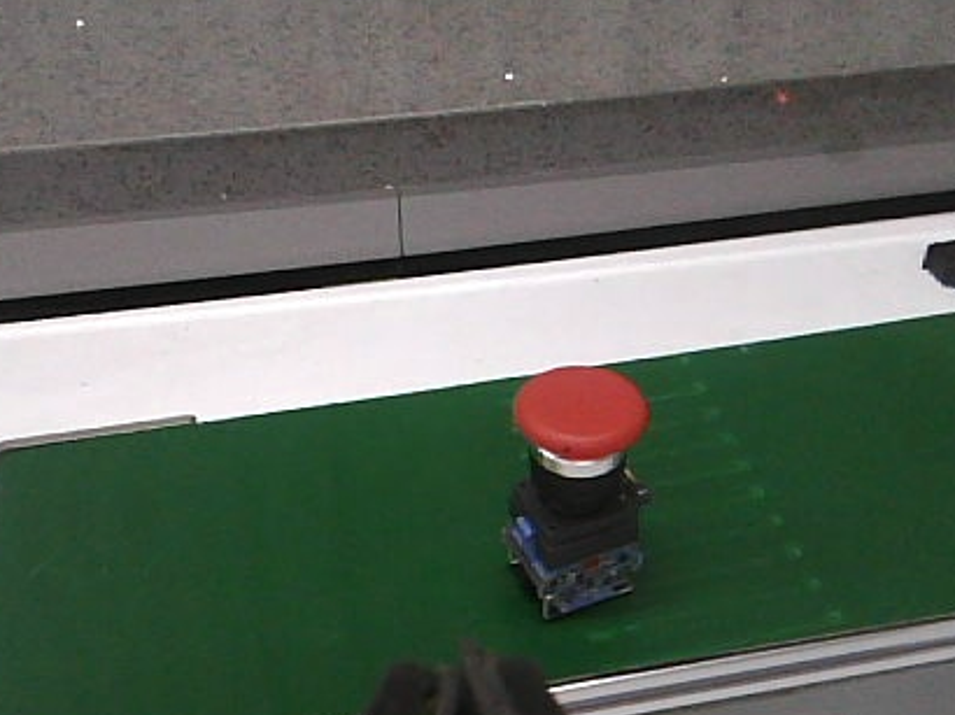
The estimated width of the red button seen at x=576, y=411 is 39 mm.
